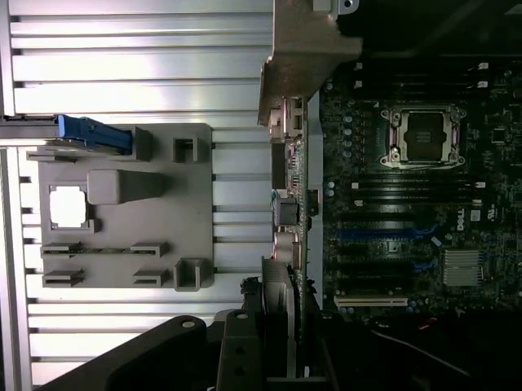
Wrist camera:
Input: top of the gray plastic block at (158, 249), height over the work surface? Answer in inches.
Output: 1.2 inches
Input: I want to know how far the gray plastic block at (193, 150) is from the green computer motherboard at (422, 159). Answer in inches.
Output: 10.6 inches
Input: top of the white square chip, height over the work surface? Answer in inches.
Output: 0.9 inches
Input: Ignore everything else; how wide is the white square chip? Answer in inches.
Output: 1.8 inches
